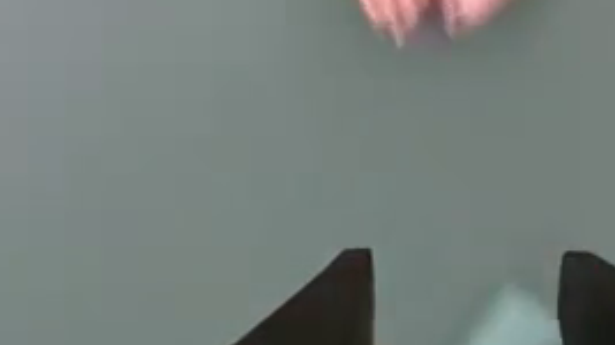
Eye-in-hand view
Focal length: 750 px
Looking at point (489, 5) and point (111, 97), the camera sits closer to point (489, 5).
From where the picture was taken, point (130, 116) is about 21.6 cm away.
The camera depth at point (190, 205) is 22.0 cm.
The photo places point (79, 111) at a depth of 21.9 cm.
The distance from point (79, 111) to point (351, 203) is 8.1 cm.
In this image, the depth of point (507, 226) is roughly 20.2 cm.
